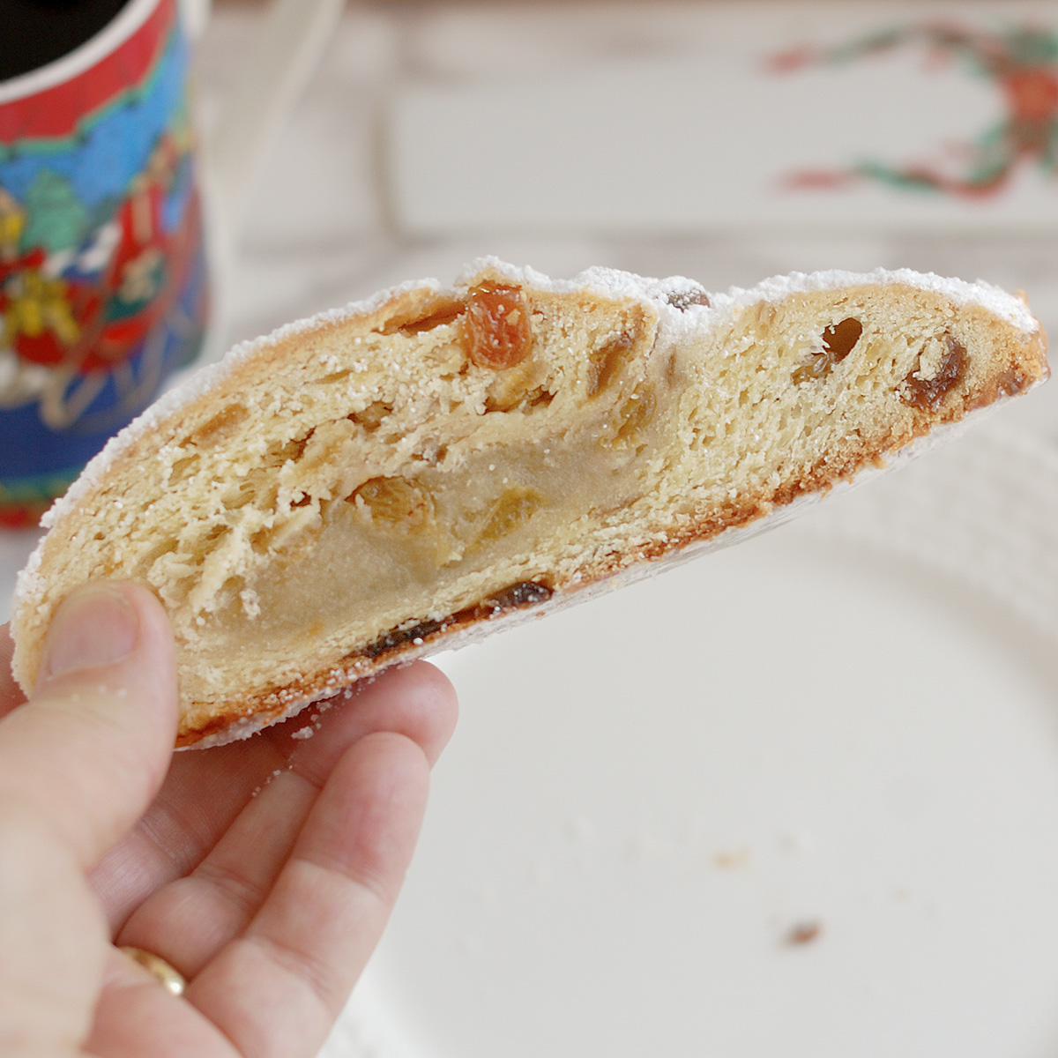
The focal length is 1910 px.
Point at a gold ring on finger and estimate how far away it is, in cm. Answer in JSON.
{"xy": [159, 969], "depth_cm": 27.5}
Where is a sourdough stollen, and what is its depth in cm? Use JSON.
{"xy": [494, 459], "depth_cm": 27.3}
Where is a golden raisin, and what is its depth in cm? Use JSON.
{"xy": [496, 327], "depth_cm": 25.8}
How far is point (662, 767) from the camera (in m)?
0.345
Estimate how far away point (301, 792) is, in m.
0.301
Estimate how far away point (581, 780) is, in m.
0.344
